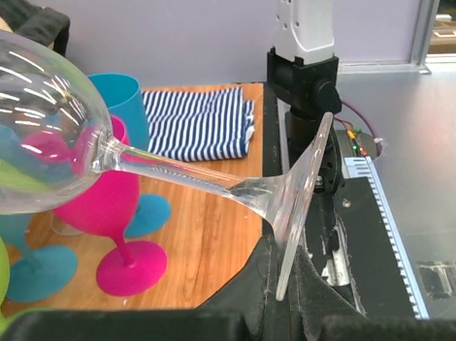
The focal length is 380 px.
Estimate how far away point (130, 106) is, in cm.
35.5
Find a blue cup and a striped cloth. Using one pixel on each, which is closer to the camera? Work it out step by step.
Blue cup: at (118, 88), depth: about 39.4 cm
Striped cloth: at (194, 125), depth: about 60.4 cm
Comparison: 39.4 < 60.4
Closer: blue cup
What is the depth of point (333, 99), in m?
0.471
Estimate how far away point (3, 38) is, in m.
0.125
